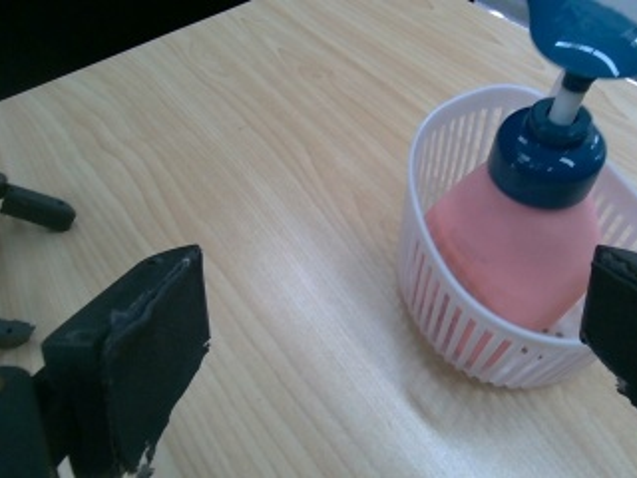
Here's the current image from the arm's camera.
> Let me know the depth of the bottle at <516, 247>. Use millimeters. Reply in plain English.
The camera is separated from the bottle at <516, 247> by 158 mm.
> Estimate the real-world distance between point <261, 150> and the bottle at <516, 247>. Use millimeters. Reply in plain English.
From point <261, 150> to the bottle at <516, 247> it is 235 mm.
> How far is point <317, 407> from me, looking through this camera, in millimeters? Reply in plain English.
The camera depth at point <317, 407> is 229 mm.
